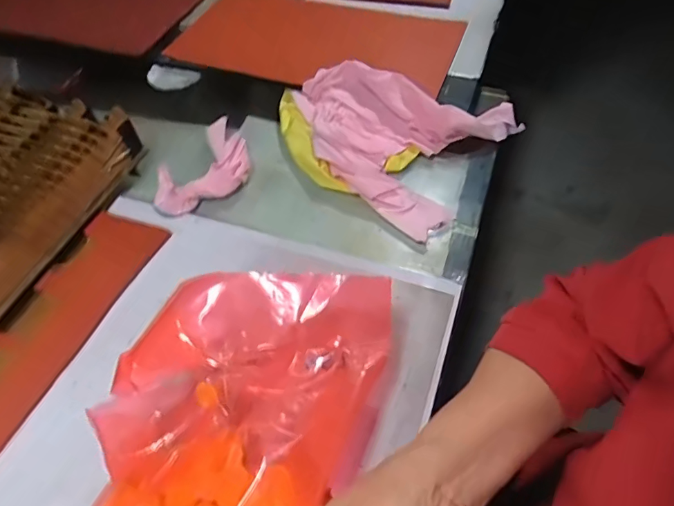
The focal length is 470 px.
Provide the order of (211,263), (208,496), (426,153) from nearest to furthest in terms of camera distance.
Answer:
(208,496) → (211,263) → (426,153)

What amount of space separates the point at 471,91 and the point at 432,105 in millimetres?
128

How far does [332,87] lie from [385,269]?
28.4 centimetres

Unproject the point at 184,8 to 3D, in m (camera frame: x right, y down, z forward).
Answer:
(-0.242, -0.392, 0.786)

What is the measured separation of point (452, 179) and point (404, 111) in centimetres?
10.7

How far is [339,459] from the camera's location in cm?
36.7

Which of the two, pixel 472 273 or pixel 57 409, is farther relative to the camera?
pixel 472 273

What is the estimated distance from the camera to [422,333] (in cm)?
43.1

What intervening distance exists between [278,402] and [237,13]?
0.772 meters

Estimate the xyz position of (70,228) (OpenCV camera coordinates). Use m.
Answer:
(-0.279, -0.025, 0.513)

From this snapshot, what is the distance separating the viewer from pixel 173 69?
72.5 centimetres

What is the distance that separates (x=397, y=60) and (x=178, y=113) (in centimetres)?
39.3

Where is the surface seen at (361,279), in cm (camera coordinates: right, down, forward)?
(2.0, 2.2, 37.8)

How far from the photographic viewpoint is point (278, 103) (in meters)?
0.669

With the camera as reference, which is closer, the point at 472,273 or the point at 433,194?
the point at 433,194

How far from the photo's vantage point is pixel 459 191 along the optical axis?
551mm

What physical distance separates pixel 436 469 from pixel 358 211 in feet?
1.085

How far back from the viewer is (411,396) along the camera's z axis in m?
0.395

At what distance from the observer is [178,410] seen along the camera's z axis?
14.02 inches

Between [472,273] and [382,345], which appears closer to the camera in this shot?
[382,345]

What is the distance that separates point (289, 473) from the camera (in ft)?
1.182

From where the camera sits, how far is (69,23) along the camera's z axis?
0.794 metres

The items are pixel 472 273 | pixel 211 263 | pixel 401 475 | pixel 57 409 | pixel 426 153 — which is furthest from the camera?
pixel 472 273
